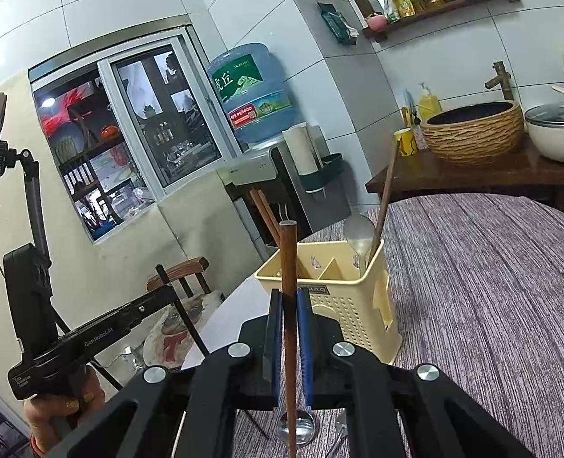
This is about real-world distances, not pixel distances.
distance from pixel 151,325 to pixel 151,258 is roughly 27.1 cm
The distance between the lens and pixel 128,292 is 91.6 cm.
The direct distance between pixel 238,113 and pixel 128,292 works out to 79.8 cm.
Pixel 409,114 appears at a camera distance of 102.9 cm.
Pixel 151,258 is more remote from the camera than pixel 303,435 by 74.5 cm.
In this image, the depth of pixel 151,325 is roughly 95.4 cm.
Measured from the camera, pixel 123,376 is 86.8 cm away.
